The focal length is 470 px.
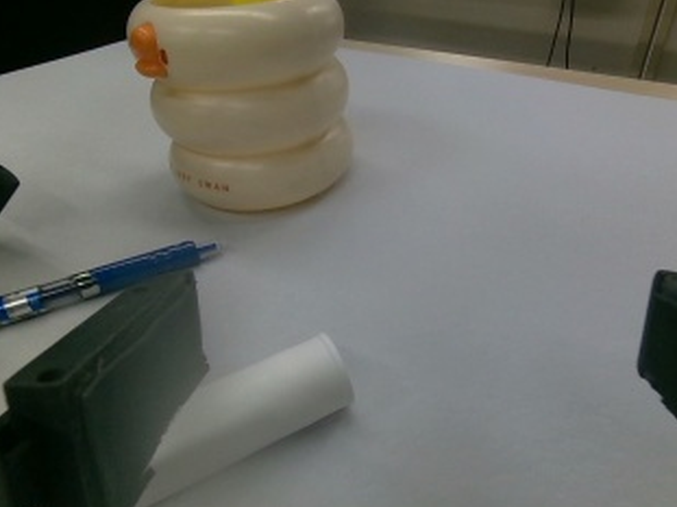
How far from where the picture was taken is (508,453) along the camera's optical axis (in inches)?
5.41

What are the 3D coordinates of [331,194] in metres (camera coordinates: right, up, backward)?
(-0.003, 0.032, -0.263)

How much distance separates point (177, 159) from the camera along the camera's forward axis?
25.0 centimetres

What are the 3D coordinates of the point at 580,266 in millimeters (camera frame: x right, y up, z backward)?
(106, -6, -199)

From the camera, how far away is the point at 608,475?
129 millimetres

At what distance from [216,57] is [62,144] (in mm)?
207

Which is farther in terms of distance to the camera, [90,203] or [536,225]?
[90,203]

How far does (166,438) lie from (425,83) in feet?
1.132

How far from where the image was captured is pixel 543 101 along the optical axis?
343mm

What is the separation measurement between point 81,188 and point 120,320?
25.8cm

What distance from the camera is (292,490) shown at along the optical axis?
0.137 m

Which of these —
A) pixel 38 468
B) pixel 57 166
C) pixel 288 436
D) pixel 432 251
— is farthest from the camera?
pixel 57 166

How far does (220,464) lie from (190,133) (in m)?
0.150

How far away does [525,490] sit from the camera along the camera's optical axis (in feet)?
0.421

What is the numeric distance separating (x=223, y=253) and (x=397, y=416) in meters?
0.120

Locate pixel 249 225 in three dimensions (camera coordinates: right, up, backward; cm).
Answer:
(-4.5, 1.4, -24.7)

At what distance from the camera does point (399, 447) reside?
0.143 metres

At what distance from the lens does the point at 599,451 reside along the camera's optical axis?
13.4cm

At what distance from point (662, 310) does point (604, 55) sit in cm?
149.0

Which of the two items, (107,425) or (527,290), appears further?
(527,290)

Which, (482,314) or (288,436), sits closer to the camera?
(288,436)

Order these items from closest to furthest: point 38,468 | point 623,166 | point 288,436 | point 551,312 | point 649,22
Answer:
1. point 38,468
2. point 288,436
3. point 551,312
4. point 623,166
5. point 649,22

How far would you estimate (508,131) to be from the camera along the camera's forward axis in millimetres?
309
